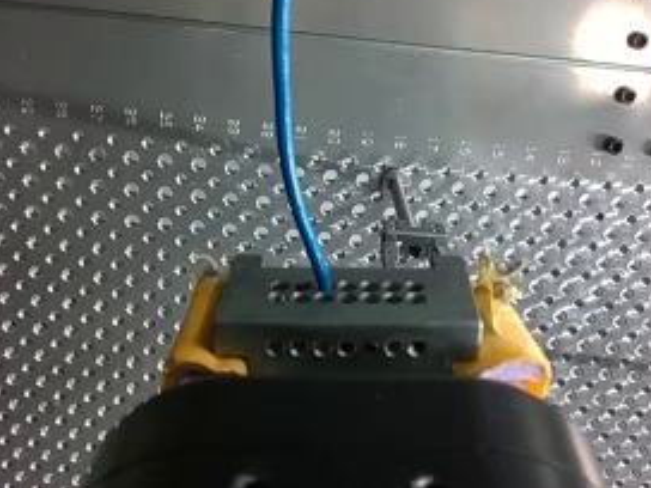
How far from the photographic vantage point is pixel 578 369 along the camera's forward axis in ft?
1.593

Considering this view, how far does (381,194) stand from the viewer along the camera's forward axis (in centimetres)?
44.2

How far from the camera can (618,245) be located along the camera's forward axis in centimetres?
45.2

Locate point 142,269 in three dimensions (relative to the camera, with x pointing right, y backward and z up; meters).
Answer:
(-0.117, -0.461, -0.016)

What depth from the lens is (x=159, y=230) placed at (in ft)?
1.480

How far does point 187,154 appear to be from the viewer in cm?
43.4

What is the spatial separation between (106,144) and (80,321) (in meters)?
0.122

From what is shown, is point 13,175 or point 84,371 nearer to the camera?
point 13,175

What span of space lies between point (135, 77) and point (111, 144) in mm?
43

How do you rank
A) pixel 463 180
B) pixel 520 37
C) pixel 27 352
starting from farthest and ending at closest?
pixel 27 352 → pixel 463 180 → pixel 520 37

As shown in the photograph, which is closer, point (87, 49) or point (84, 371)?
point (87, 49)

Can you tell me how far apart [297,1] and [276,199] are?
116 millimetres

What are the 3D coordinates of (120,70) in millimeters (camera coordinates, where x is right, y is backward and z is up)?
(-117, -418, 100)

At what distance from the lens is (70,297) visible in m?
0.469

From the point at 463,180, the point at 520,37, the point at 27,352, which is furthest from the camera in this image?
the point at 27,352

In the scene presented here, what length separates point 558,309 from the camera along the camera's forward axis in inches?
18.43

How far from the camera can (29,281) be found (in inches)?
18.30

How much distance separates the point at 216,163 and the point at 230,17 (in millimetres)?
84

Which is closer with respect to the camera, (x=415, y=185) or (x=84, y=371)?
(x=415, y=185)

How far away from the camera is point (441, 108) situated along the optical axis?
422mm

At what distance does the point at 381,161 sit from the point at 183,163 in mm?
120

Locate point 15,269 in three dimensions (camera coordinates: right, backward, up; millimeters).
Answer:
(-196, -462, -16)

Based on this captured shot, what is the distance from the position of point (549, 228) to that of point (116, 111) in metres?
0.274
